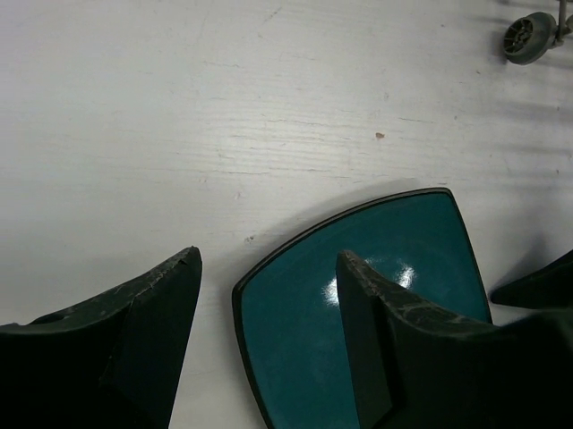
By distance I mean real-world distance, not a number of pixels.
Between the spot at pixel (x=50, y=21) and the spot at pixel (x=572, y=163), the distance is 0.417 m.
Between the spot at pixel (x=457, y=88) and the spot at pixel (x=178, y=160), the object deeper in the scene is the spot at pixel (x=457, y=88).
Of the spot at pixel (x=115, y=413) and the spot at pixel (x=50, y=21), the one nearer the lens is the spot at pixel (x=115, y=413).
Looking through the camera, the spot at pixel (x=572, y=163) is about 0.319 m away.
